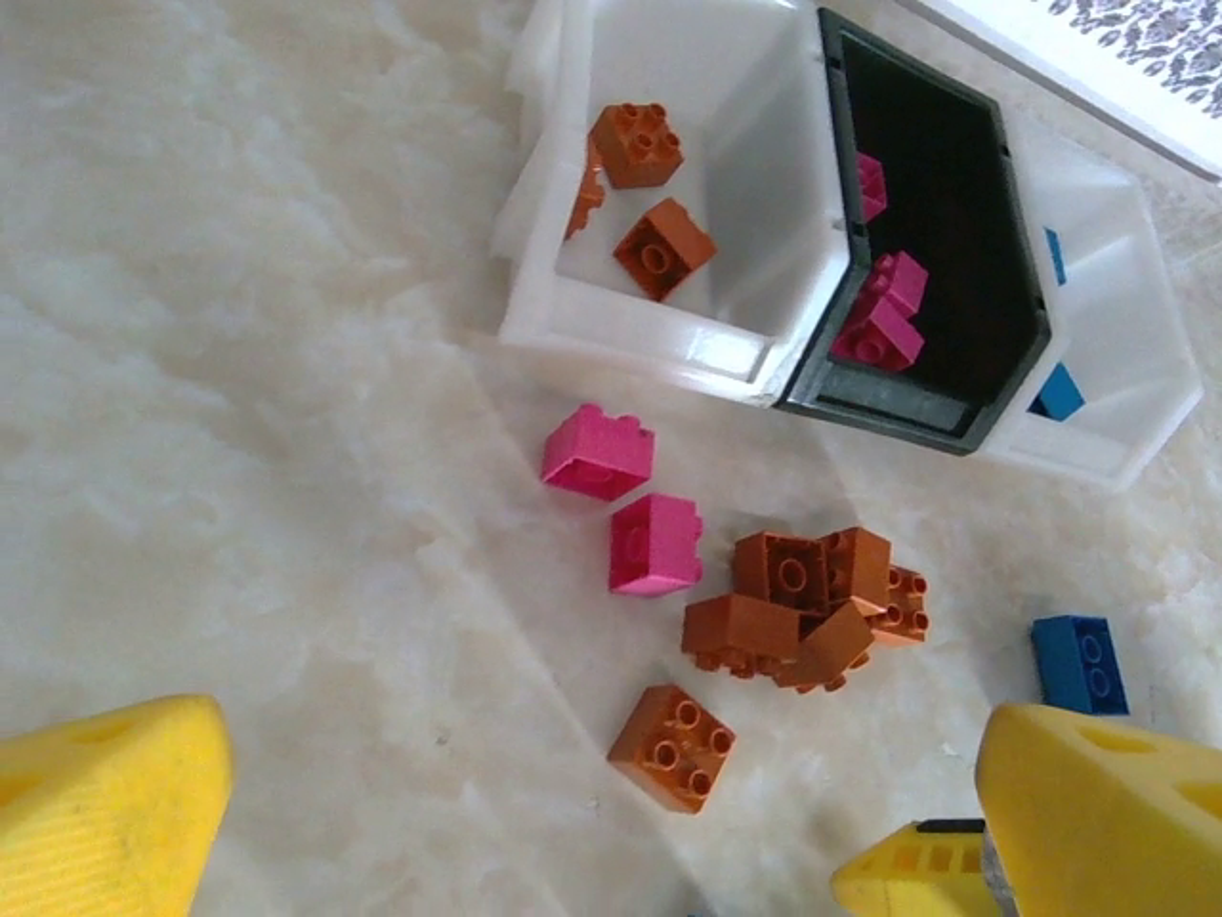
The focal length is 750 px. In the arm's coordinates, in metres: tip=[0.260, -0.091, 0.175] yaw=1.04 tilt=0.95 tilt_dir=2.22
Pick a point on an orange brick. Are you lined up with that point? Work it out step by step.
Orange brick: pixel (634, 138)
Spot straight below the gripper: (350, 758)
Offset right in the picture ≈ 0.083 m
Offset up in the picture ≈ 0.260 m
Picture right, in the arm's axes = (cos(yaw), sin(yaw)) = (cos(1.04), sin(1.04)) = (0.506, 0.862)
Picture up, in the arm's axes = (-sin(yaw), cos(yaw)) = (-0.862, 0.506)
Move = offset right × picture right + offset up × picture up = 0.083 × (0.506, 0.862) + 0.260 × (-0.862, 0.506) = (-0.182, 0.203) m
Target = tip + move = (0.260, -0.091) + (-0.182, 0.203) = (0.078, 0.112) m
Length of the move = √((-0.182)² + 0.203²) = 0.273 m
Lined up (within 0.02 m)? 0.273 ≥ 0.02, so no
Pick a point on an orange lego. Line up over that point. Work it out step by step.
Orange lego: pixel (673, 746)
Spot straight below the gripper: (350, 758)
Offset right in the picture ≈ 0.100 m
Offset up in the picture ≈ 0.006 m
Picture right, in the arm's axes = (cos(yaw), sin(yaw)) = (cos(1.04), sin(1.04)) = (0.506, 0.862)
Picture up, in the arm's axes = (-sin(yaw), cos(yaw)) = (-0.862, 0.506)
Move = offset right × picture right + offset up × picture up = 0.100 × (0.506, 0.862) + 0.006 × (-0.862, 0.506) = (0.045, 0.089) m
Target = tip + move = (0.260, -0.091) + (0.045, 0.089) = (0.305, -0.002) m
Length of the move = √(0.045² + 0.089²) = 0.100 m
Lined up before moving (within 0.02 m)? 0.100 ≥ 0.02, so no
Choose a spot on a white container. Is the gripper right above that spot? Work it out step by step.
White container: pixel (732, 67)
Spot straight below the gripper: (350, 758)
Offset right in the picture ≈ 0.127 m
Offset up in the picture ≈ 0.310 m
Picture right, in the arm's axes = (cos(yaw), sin(yaw)) = (cos(1.04), sin(1.04)) = (0.506, 0.862)
Picture up, in the arm's axes = (-sin(yaw), cos(yaw)) = (-0.862, 0.506)
Move = offset right × picture right + offset up × picture up = 0.127 × (0.506, 0.862) + 0.310 × (-0.862, 0.506) = (-0.203, 0.266) m
Target = tip + move = (0.260, -0.091) + (-0.203, 0.266) = (0.057, 0.175) m
Length of the move = √((-0.203)² + 0.266²) = 0.335 m
Lined up (within 0.02 m)? 0.335 ≥ 0.02, so no
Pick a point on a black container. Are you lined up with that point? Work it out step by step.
Black container: pixel (930, 128)
Spot straight below the gripper: (350, 758)
Offset right in the picture ≈ 0.239 m
Offset up in the picture ≈ 0.307 m
Picture right, in the arm's axes = (cos(yaw), sin(yaw)) = (cos(1.04), sin(1.04)) = (0.506, 0.862)
Picture up, in the arm's axes = (-sin(yaw), cos(yaw)) = (-0.862, 0.506)
Move = offset right × picture right + offset up × picture up = 0.239 × (0.506, 0.862) + 0.307 × (-0.862, 0.506) = (-0.144, 0.361) m
Target = tip + move = (0.260, -0.091) + (-0.144, 0.361) = (0.116, 0.270) m
Length of the move = √((-0.144)² + 0.361²) = 0.389 m
Lined up (within 0.02 m)? 0.389 ≥ 0.02, so no
